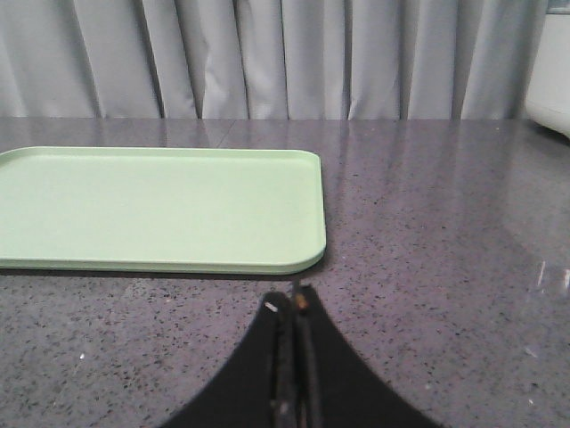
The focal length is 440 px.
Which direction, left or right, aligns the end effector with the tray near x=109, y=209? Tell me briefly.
Going by the photo, left.
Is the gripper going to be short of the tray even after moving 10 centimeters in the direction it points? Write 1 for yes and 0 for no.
1
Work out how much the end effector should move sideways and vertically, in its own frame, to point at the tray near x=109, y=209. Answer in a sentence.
You'd move 15.9 centimeters left and 7.2 centimeters down.
